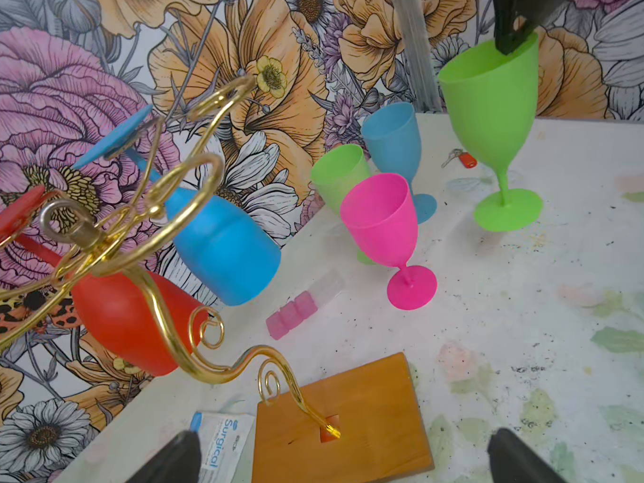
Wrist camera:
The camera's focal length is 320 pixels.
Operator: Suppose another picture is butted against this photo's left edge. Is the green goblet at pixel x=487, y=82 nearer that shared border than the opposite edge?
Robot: no
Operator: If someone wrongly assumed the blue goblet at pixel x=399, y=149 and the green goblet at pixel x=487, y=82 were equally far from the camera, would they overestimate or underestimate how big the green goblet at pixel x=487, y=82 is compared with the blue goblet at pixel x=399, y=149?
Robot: overestimate
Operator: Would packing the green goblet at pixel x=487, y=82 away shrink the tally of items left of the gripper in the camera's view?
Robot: no
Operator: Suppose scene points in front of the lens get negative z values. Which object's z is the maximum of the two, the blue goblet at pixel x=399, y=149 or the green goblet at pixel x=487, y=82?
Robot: the green goblet
